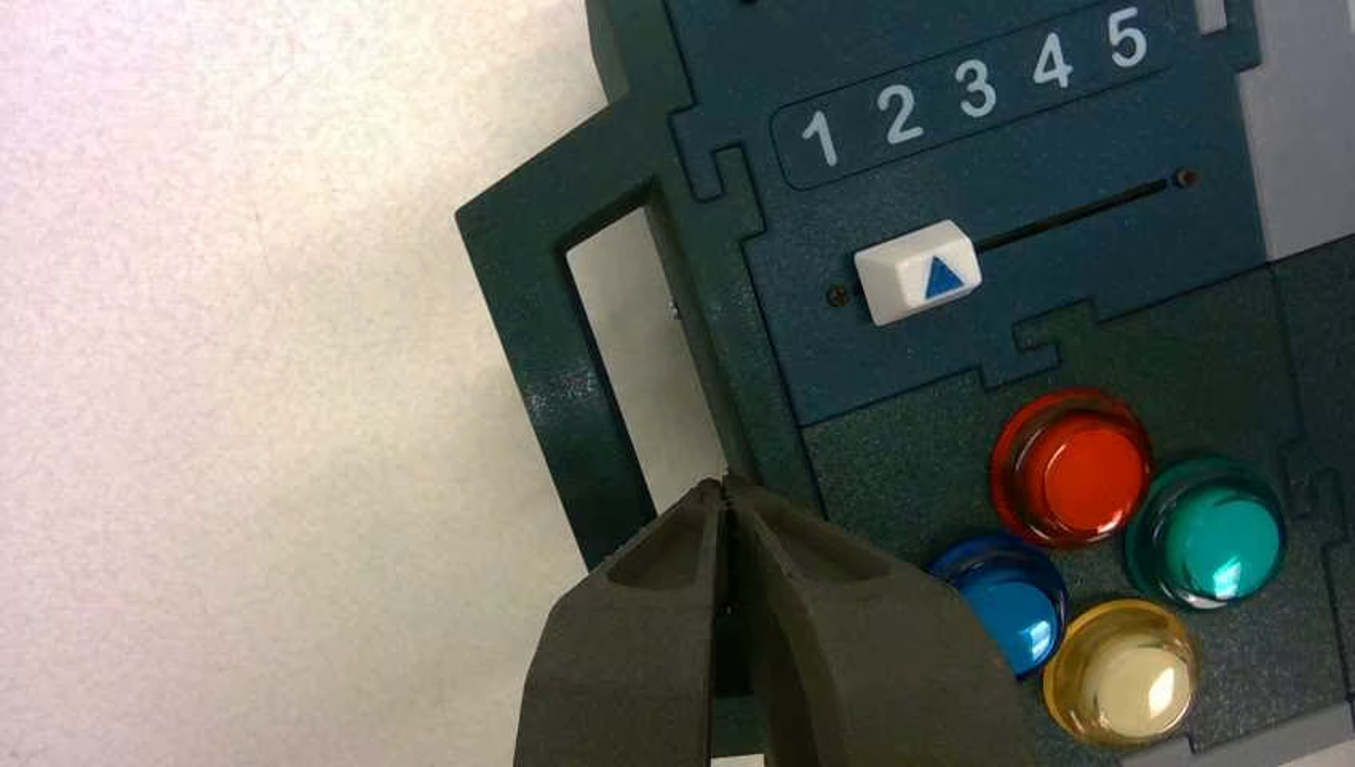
**How long is the white slider from one end to the other? In centimeters, please.**
The estimated length of the white slider is 2.0 centimetres.

**Estimate the white slider's real width, not how big it looks in the image. In centimeters, please.**
To fit around the white slider, the fingers should spread 1.4 centimetres.

**i need the depth for the white slider
In centimeters, please.**
Relative to the camera, the white slider sits at a depth of 11.9 centimetres.

